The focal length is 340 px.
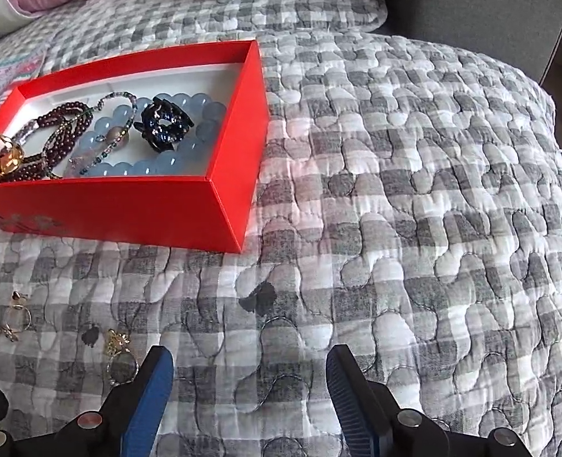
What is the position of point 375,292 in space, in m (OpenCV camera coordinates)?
(0.042, 0.027, 0.144)

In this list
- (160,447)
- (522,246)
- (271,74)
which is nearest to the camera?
(160,447)

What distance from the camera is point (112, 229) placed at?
157 millimetres

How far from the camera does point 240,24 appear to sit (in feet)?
1.041

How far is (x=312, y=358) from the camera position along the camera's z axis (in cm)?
13.2

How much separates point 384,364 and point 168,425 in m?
0.095

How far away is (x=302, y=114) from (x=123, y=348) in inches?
6.57

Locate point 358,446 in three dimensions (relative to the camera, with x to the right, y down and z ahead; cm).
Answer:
(2.2, 5.6, 7.5)

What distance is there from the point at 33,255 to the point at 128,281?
8.0 cm

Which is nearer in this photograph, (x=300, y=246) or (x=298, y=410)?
(x=298, y=410)

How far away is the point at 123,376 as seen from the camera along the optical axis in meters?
0.131

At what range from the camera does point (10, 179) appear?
0.148m

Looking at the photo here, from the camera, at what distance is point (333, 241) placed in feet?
0.518

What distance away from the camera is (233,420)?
0.120m

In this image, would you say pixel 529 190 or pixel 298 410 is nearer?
pixel 298 410

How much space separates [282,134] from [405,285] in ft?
0.362

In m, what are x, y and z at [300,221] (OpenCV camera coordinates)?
(0.010, -0.003, 0.166)

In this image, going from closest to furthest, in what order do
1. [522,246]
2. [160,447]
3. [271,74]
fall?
[160,447] < [522,246] < [271,74]

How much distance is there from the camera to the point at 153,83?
0.557ft

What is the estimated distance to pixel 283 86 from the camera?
0.222 metres

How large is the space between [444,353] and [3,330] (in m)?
0.235

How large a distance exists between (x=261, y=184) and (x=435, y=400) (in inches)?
5.31

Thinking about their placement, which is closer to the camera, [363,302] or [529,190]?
[363,302]
